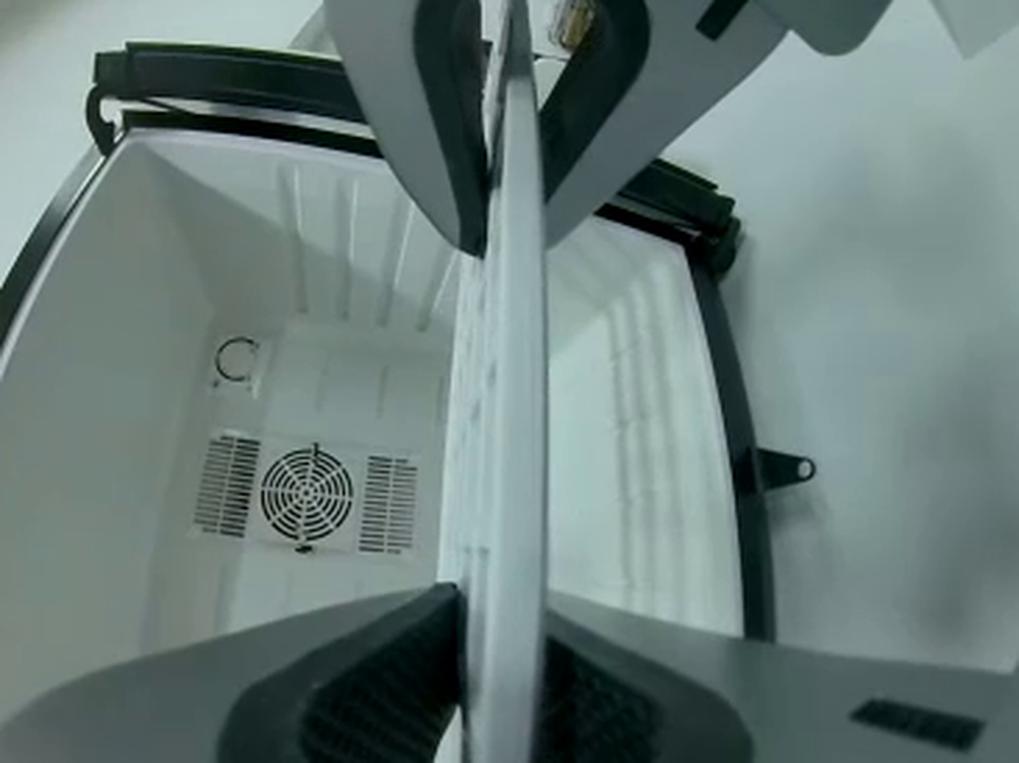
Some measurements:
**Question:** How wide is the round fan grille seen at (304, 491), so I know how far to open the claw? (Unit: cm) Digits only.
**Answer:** 8.6

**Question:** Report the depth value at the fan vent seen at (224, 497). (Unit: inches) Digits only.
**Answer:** 13.9

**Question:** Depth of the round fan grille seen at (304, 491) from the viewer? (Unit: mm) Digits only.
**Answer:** 374

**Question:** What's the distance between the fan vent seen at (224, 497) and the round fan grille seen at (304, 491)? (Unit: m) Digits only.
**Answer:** 0.076

